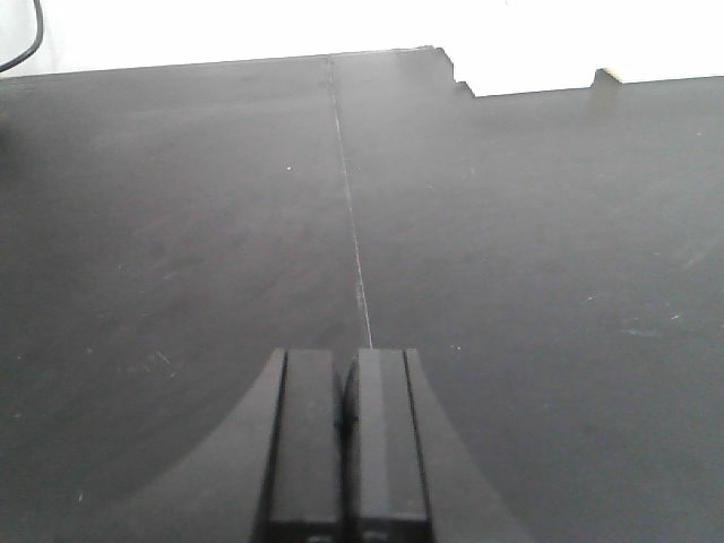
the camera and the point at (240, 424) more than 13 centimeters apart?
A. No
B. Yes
A
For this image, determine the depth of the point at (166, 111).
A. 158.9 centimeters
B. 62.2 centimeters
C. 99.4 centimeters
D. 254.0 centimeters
B
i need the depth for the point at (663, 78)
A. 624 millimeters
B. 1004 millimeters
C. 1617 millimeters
A
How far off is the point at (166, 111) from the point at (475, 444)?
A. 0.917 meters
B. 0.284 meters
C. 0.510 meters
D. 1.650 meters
C
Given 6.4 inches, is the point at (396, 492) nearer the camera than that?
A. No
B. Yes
B
